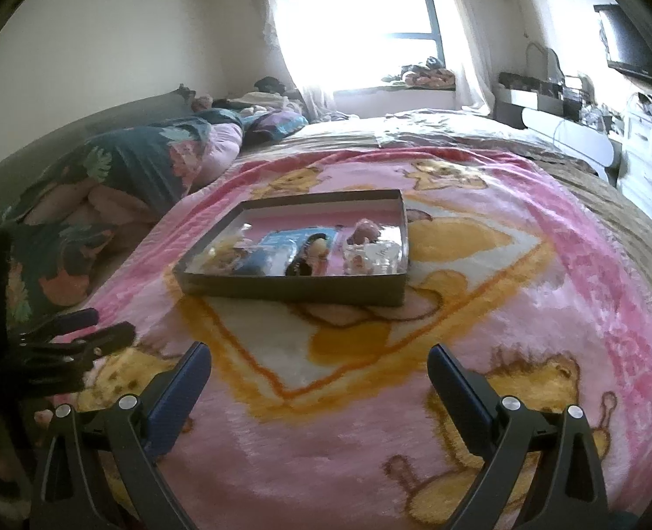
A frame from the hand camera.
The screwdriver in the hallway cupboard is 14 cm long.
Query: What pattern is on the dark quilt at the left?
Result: Floral
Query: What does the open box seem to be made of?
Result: Dark cardboard
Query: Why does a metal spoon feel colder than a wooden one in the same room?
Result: Metal conducts heat away from your hand faster than wood does.
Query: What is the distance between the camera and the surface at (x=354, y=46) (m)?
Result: 2.237
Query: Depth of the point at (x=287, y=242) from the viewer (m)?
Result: 0.398
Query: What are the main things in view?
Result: Bed, pink blanket, open box, quilt, window, curtains, grippers
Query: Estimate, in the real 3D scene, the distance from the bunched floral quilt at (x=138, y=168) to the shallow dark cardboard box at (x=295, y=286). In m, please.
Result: 0.541
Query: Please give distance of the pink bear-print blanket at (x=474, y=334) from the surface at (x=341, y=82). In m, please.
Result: 3.112
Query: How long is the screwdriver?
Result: The screwdriver is 14 cm long.
